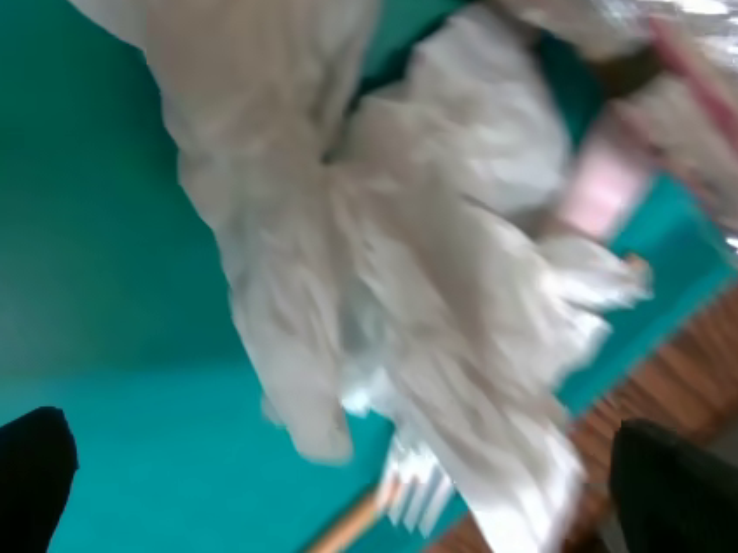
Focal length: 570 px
| TCP correction for the foil wrapper at pixel (674, 30) | Right: 55 mm, up: 63 mm. |
| TCP to the foil wrapper at pixel (674, 30) along tool axis | 27 mm. |
| tool-frame planar TCP move to the crumpled white napkin at pixel (360, 224) | Right: 4 mm, up: 28 mm. |
